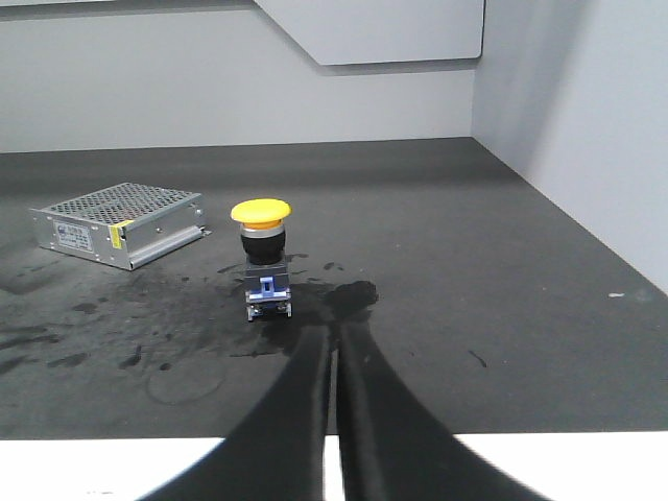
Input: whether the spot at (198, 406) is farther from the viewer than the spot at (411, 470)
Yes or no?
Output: Yes
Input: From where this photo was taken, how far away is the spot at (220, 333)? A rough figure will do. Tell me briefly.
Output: Somewhere near 343 mm.
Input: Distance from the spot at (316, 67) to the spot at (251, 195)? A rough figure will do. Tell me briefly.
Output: Roughly 349 mm.
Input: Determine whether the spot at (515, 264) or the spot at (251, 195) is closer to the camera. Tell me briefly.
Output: the spot at (515, 264)
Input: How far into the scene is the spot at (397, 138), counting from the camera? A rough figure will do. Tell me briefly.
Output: 931 mm, roughly.
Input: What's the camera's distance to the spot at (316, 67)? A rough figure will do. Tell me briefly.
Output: Close to 884 mm.
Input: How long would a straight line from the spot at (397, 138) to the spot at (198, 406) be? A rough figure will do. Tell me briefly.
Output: Around 730 mm, point to point.
